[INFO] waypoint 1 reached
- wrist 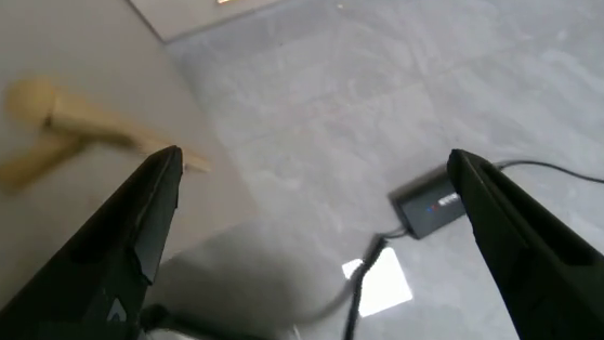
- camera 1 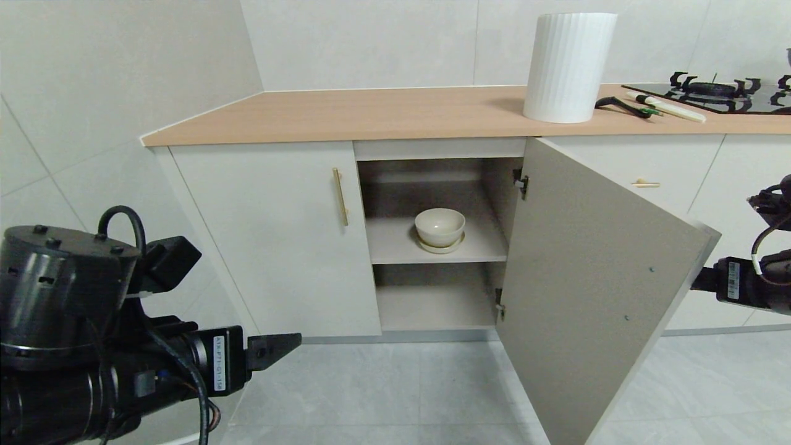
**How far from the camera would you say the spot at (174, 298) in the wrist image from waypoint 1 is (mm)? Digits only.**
768

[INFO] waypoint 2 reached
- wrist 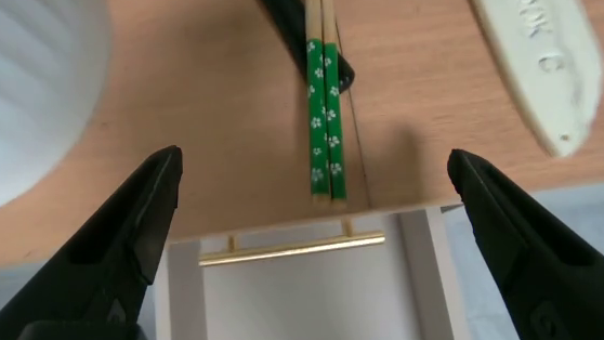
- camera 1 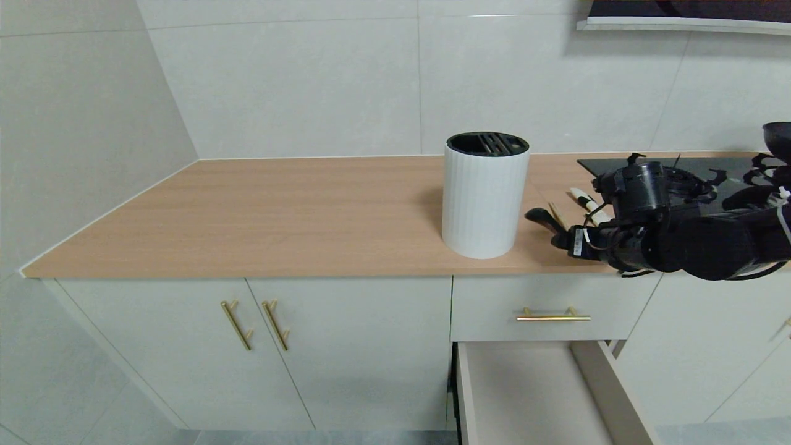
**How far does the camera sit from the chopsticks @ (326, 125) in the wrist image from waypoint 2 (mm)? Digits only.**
166

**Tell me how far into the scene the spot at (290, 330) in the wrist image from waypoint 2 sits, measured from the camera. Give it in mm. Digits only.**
534

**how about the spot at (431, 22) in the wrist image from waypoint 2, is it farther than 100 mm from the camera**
Yes

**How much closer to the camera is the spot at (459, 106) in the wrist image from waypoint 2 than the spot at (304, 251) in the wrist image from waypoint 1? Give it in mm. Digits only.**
610

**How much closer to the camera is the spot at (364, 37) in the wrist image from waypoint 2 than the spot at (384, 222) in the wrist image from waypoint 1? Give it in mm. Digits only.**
608

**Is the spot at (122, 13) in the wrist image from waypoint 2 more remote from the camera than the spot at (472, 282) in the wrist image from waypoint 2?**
No

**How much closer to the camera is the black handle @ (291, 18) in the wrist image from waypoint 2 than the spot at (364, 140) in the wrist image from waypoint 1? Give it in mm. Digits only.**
620

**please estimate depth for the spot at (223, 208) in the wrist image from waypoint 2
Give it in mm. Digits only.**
170

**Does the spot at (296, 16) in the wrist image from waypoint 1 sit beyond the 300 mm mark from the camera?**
Yes

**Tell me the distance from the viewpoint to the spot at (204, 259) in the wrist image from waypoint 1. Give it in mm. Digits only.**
775

